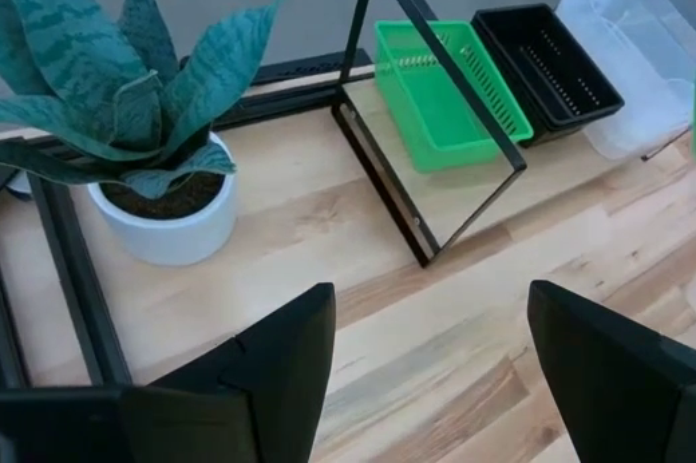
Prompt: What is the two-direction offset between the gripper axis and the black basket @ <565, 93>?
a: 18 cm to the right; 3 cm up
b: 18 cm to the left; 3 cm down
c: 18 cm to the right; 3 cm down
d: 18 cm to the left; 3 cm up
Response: a: 18 cm to the right; 3 cm up

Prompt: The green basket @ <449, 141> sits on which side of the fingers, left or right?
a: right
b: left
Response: a: right

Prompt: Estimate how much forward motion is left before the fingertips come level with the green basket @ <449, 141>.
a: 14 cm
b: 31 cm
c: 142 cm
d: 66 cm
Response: b: 31 cm

